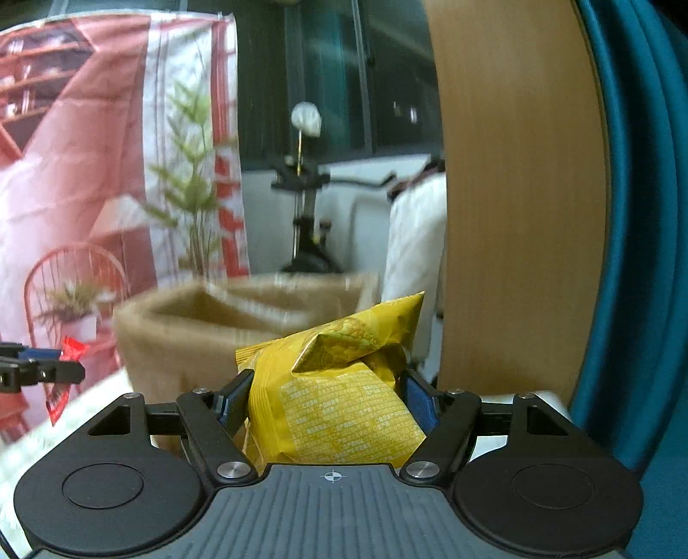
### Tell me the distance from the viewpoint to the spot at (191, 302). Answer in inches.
around 19.1 inches

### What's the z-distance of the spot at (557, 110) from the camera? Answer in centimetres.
around 36.1 centimetres

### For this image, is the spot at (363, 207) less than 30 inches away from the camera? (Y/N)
N

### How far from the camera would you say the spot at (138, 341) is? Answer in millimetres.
around 317 millimetres

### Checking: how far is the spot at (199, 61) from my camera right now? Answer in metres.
around 0.957 metres

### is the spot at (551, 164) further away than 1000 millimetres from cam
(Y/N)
N

